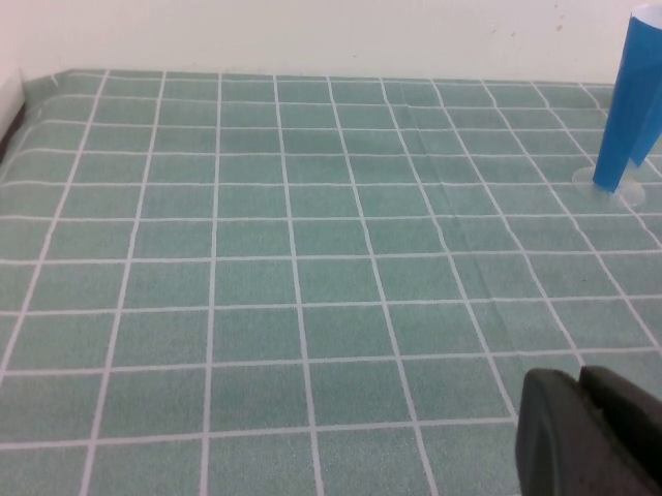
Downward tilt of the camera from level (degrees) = 39
